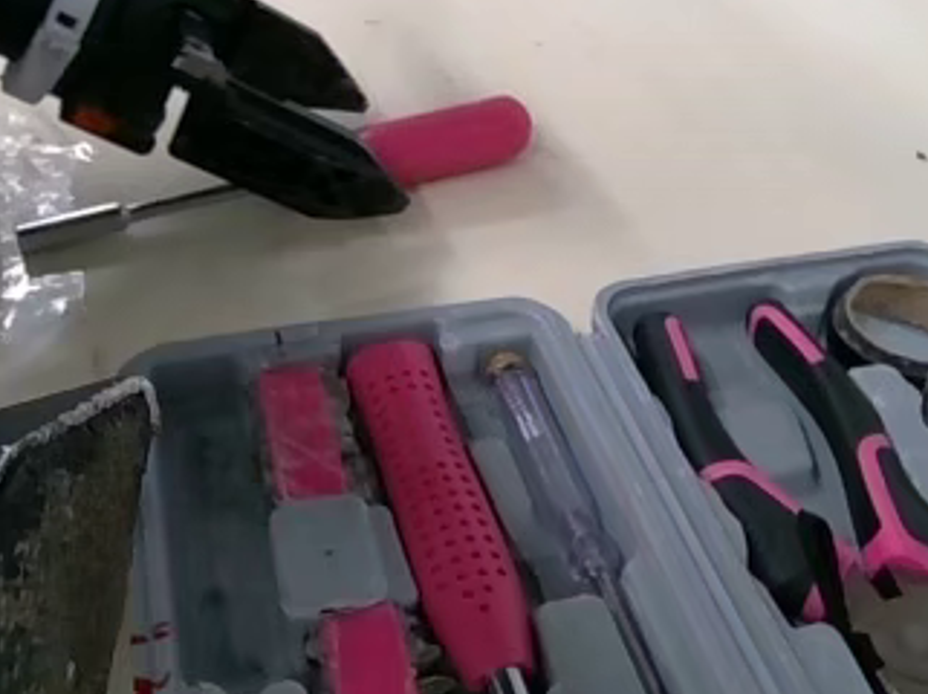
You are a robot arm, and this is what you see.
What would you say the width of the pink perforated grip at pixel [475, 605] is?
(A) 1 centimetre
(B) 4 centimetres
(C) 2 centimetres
(C) 2 centimetres
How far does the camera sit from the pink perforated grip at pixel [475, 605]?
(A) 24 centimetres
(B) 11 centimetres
(A) 24 centimetres
